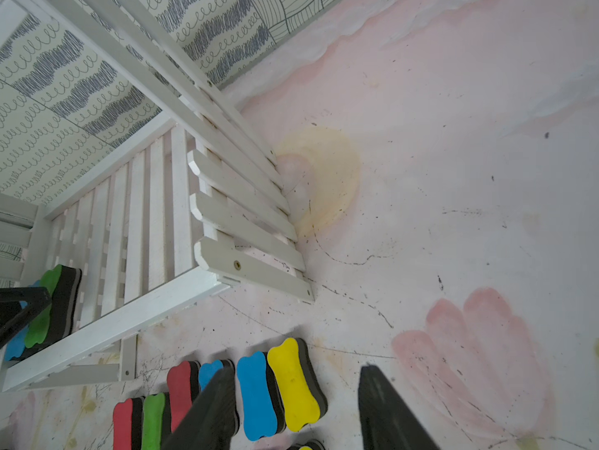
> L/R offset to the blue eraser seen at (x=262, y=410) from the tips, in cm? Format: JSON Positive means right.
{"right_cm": -3.1}
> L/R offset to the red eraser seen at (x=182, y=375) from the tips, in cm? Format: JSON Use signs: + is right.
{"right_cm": -13.3}
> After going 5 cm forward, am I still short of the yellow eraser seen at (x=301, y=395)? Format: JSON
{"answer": true}
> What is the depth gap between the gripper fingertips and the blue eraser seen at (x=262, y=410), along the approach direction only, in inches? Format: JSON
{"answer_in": 4.1}
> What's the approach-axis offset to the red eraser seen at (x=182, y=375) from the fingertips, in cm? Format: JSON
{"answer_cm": 15.7}
